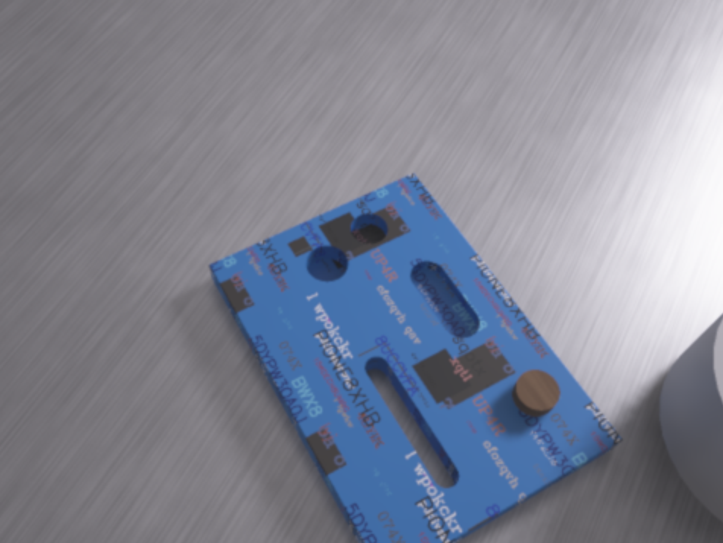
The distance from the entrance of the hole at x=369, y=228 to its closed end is 0.8cm.
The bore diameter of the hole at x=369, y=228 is 1.7cm.
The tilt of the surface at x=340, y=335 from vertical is 90°.
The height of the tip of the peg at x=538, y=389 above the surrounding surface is 0.7cm.
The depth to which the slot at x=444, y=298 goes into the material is 0.7cm.
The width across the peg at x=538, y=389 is 1.7cm.
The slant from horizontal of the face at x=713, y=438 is 90°.
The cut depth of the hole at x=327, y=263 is 1.1cm.
